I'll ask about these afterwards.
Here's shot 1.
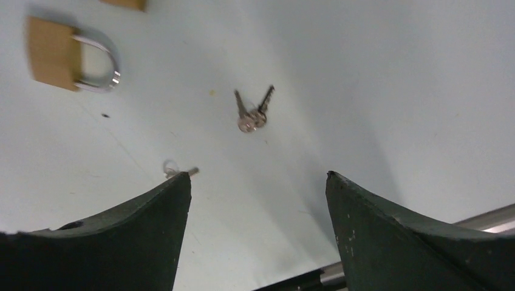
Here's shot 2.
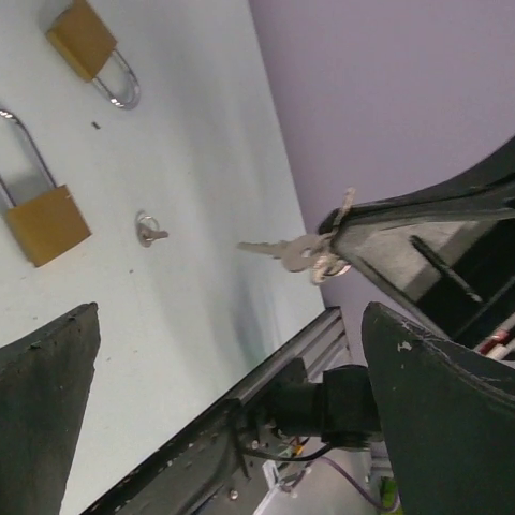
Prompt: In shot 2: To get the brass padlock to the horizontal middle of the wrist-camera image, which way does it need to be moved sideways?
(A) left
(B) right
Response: B

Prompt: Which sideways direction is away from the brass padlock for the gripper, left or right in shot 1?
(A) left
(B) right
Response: B

